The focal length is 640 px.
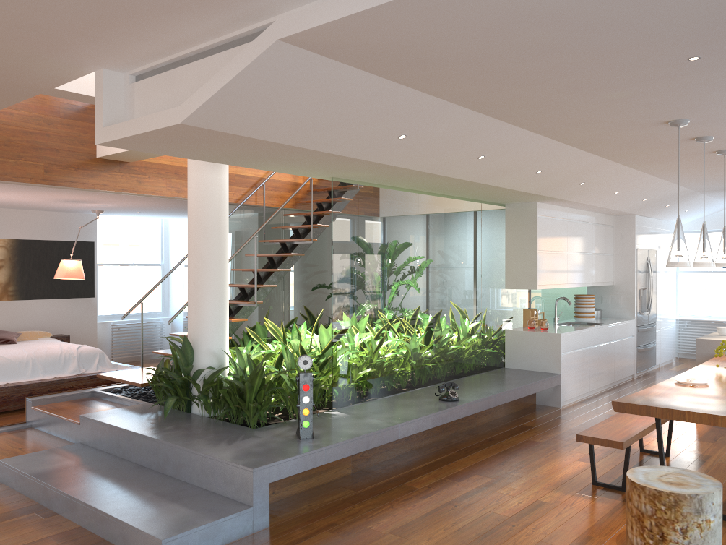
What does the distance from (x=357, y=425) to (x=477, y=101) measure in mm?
2431

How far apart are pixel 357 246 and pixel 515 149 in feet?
4.94

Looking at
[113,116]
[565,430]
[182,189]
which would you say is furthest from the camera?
[182,189]

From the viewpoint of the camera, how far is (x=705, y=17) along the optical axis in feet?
8.37

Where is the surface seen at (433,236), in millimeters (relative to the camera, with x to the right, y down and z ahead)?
(690, -352, 6305)

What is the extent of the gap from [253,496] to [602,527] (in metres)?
2.06

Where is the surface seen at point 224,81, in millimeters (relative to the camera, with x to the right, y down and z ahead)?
(-657, -906, 3034)

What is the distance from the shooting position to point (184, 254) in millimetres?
10533

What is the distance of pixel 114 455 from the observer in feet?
15.4

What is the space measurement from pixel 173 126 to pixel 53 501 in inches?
98.6

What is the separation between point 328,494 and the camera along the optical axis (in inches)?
171

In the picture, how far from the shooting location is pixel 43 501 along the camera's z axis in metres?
4.11

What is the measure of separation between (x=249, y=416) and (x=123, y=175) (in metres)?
3.03

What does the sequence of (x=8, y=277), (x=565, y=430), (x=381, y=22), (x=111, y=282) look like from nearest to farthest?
(x=381, y=22) < (x=565, y=430) < (x=8, y=277) < (x=111, y=282)

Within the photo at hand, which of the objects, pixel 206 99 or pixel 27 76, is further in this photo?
pixel 27 76

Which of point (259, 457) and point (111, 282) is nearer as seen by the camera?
point (259, 457)

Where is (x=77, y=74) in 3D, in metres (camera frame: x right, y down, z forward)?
(-1.74, -1.20, 3.90)

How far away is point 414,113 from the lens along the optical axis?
3883 mm

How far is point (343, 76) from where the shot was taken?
3246 millimetres

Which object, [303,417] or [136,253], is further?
[136,253]

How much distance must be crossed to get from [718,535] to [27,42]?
14.3ft

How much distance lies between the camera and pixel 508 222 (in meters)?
7.40

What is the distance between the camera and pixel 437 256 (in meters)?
6.37
